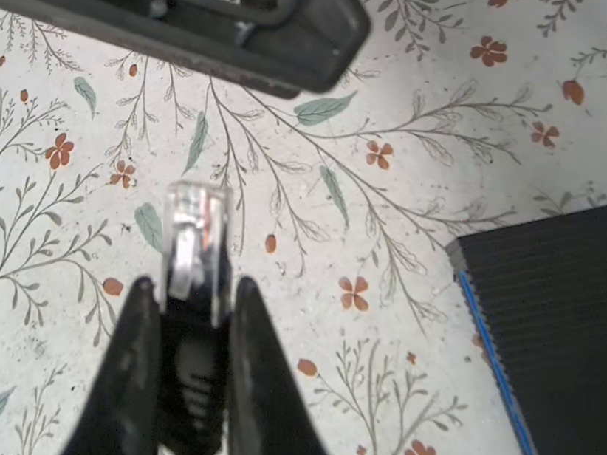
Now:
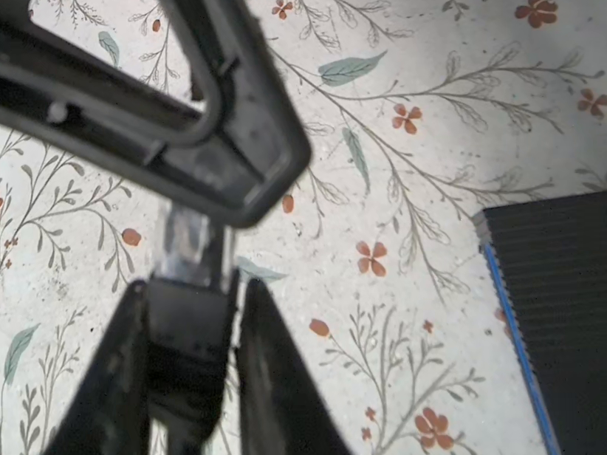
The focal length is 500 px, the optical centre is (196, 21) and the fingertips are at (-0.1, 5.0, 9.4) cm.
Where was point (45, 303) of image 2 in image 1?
[21, 364]
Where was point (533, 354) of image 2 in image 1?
[511, 374]
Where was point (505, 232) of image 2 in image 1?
[478, 258]
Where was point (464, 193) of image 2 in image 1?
[436, 224]
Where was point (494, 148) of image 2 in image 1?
[460, 180]
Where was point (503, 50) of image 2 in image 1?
[463, 88]
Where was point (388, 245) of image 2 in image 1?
[369, 279]
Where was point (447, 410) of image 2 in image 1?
[435, 441]
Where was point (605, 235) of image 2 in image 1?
[566, 256]
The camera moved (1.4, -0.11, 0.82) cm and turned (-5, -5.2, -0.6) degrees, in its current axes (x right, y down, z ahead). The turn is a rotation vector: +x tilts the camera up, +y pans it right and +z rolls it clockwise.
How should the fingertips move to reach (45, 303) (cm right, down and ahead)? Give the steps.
In image 1: (21, 364)
Lens distortion: small
Without the rotation = (21, 364) rotated by (5, 5.2, 0.6) degrees = (75, 294)
Disparity in x = 75 − 45 = 30 px
Pixels from centre = 75 − 196 = -121 px
Depth = (focal length × move right − pixels from centre × move ahead) ÷ disparity = (500 × 1.4 − (-121) × 0.82) ÷ 30 = (700 − (-99.22)) ÷ 30 = 799.22 ÷ 30 = 26.6 cm
Right of the camera ≈ -8.0 cm
Down from the camera ≈ 14.1 cm
Offset = (right, down, depth) − fingertips = (-8.0, 14.1, 26.6) − (-0.1, 5.0, 9.4) = (-7.9, 9.1, 17.2) cm
Is that point where the fingertips would close? no
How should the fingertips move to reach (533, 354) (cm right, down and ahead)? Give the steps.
In image 1: (511, 374)
Lens distortion: small, but non-square pixels can throw off triangulation
Estimated depth ≈ 16.9 cm
Right of the camera ≈ 11.5 cm
Down from the camera ≈ 10.6 cm
Offset = (right, down, depth) − fingertips = (11.5, 10.6, 16.9) − (-0.1, 5.0, 9.4) = (11.6, 5.6, 7.5) cm
Is that point where the fingertips would close? no
